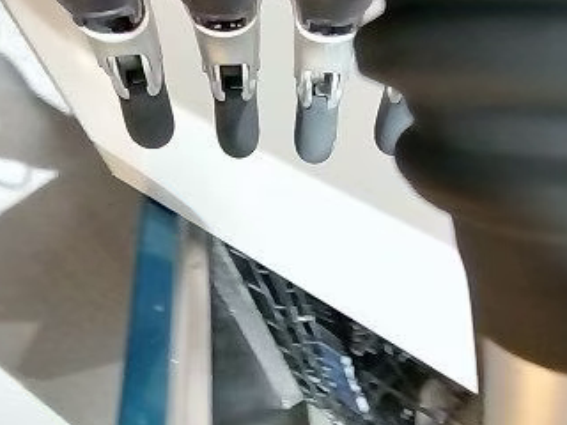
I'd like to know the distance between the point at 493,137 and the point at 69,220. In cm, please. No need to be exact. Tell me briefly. Around 78 cm.
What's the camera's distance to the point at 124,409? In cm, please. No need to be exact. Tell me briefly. 40 cm or so.
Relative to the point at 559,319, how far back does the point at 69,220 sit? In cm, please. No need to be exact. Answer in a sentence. It's 71 cm farther away.
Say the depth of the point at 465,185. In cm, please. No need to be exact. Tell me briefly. Estimated at 6 cm.
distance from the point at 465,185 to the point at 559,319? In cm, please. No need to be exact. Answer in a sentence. I'd say 2 cm.
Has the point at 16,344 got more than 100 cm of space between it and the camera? No.
